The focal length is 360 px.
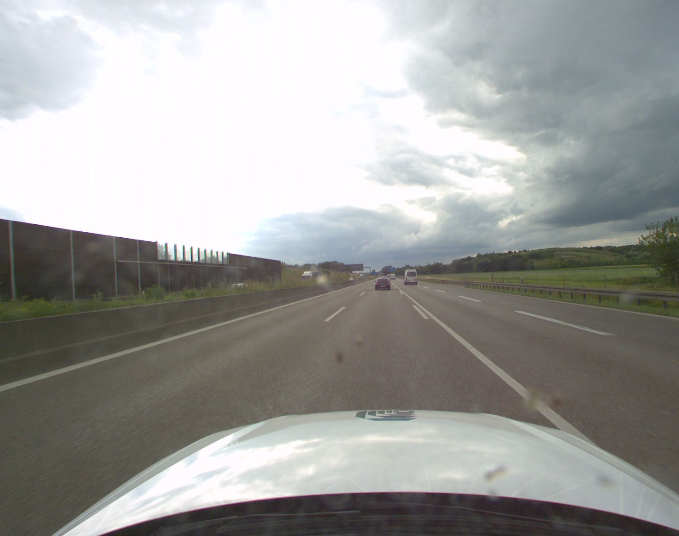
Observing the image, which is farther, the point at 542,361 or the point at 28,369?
the point at 28,369

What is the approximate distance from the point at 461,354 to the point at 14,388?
722 centimetres

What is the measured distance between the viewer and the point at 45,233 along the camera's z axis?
32.2 m

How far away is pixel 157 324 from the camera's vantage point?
10.9 metres

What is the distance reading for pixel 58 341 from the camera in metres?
7.79

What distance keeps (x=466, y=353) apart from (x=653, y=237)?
48643 mm

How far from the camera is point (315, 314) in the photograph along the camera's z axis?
1538 centimetres

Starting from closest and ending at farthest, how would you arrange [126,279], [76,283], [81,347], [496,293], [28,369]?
[28,369] < [81,347] < [496,293] < [76,283] < [126,279]

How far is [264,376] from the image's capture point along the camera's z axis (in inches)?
229

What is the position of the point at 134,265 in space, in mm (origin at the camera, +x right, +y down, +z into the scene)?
(-21996, -247, 42442)

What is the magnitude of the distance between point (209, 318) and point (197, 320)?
0.89m

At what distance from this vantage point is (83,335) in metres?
8.38

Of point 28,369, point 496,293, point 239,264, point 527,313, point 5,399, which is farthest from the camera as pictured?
point 239,264

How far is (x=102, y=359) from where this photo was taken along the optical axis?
7.86 m

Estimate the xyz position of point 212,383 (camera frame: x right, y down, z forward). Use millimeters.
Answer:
(-1846, 1695, 5591)

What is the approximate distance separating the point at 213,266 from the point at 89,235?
2356 cm

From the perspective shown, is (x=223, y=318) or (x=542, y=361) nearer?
(x=542, y=361)

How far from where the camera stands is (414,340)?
27.3 ft

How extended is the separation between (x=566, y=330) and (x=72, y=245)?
3908 centimetres

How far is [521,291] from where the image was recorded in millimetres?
25799

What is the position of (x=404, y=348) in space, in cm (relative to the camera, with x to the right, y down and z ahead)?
(143, 170, 755)

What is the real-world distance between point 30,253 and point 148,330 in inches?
1093

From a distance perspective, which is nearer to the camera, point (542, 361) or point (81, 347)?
point (542, 361)
